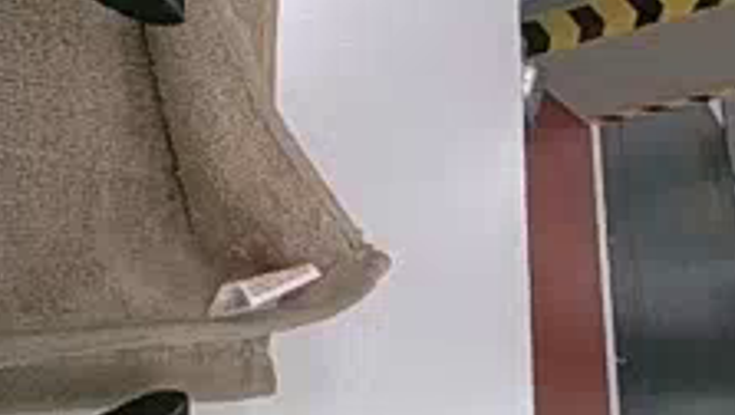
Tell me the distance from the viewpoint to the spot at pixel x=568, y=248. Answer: 2.708m
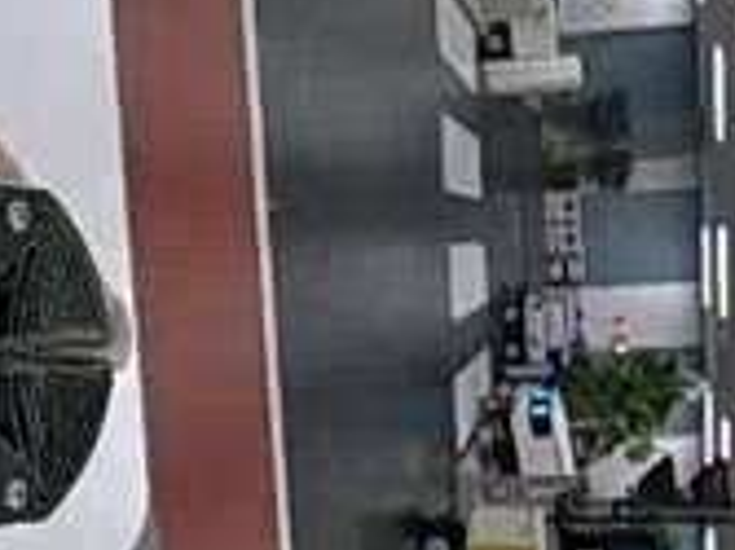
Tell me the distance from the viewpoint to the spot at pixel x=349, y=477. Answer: 4.087m
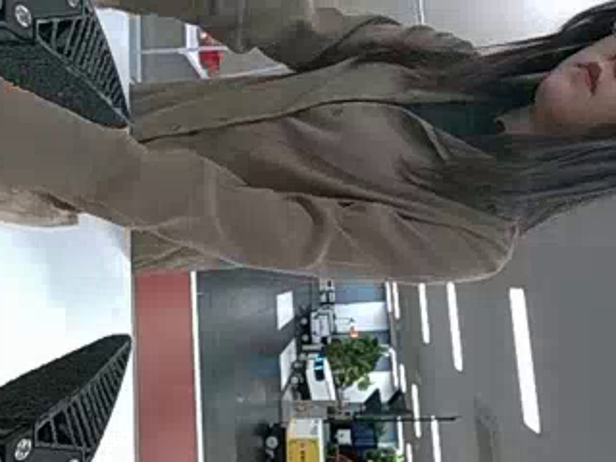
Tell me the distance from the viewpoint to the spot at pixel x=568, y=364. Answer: 3.114m
